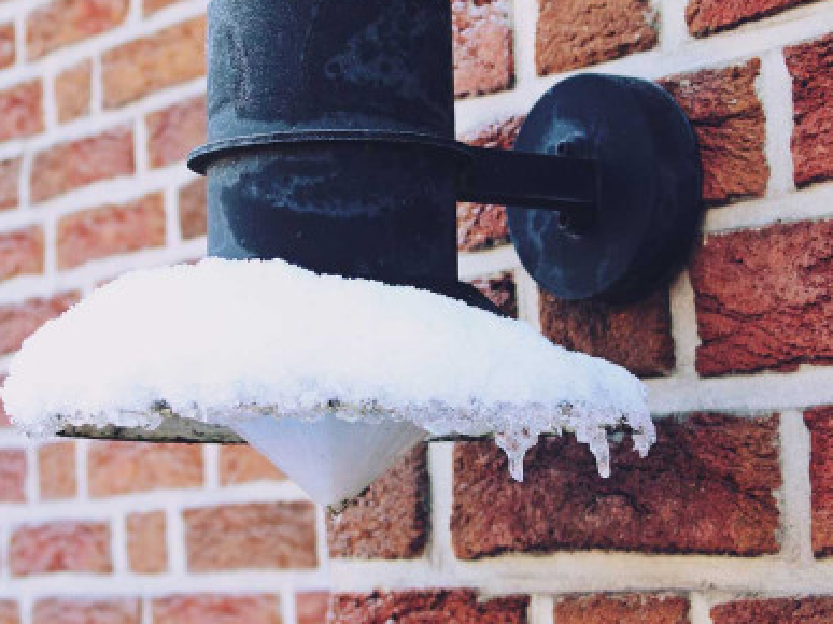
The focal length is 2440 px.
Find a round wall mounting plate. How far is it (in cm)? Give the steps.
Pixel: (625, 190)
Edge pixels: (601, 298), (625, 78)
Size in pixels = sqrt((625 - 601)^2 + (298 - 78)^2) = 221 px
Actual size ≈ 10.7 cm
Distance from the camera = focal length * actual size / size in pixels = 2440 * 10.7 / 221 = 118.1 cm
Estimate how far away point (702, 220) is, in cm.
117.2
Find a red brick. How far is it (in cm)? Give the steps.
Pixel: (633, 502)
Edge pixels: (457, 506), (780, 480)
Size in pixels = sqrt((780 - 457)^2 + (506 - 480)^2) = 324 px
Actual size ≈ 15.6 cm
Distance from the camera = focal length * actual size / size in pixels = 2440 * 15.6 / 324 = 117.5 cm
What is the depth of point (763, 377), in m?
1.137
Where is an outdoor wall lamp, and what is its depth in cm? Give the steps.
Pixel: (371, 242)
Edge pixels: (9, 396), (681, 112)
Size in pixels = sqrt((681 - 9)^2 + (396 - 112)^2) = 730 px
Actual size ≈ 31.4 cm
Distance from the camera = focal length * actual size / size in pixels = 2440 * 31.4 / 730 = 105.0 cm
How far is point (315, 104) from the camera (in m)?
1.052
